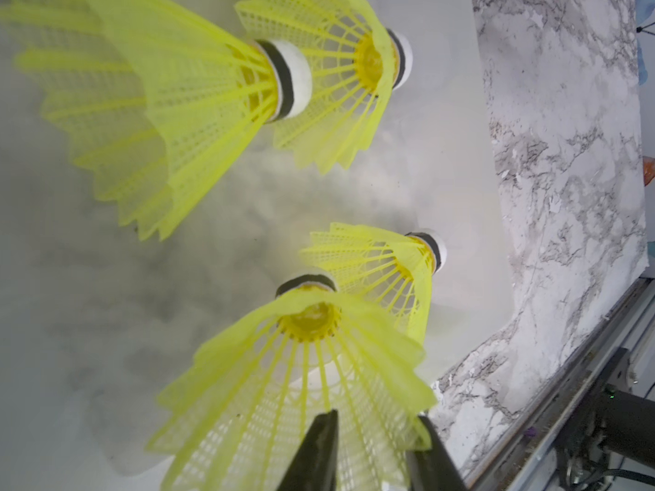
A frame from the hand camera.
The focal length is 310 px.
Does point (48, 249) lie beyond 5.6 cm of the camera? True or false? true
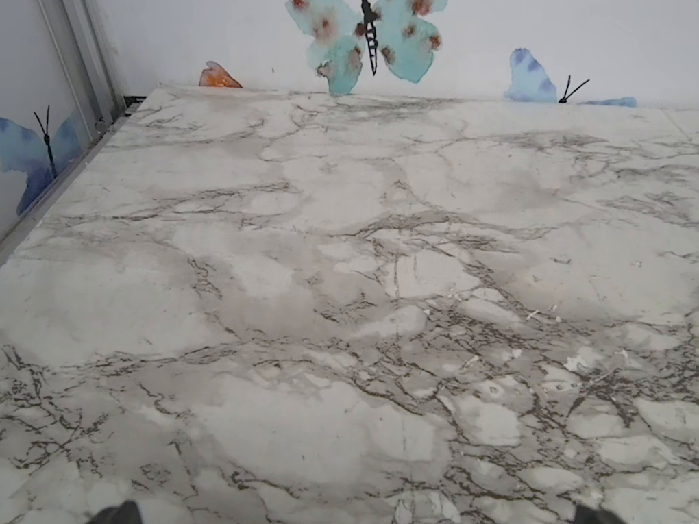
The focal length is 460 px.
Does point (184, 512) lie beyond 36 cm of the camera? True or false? false
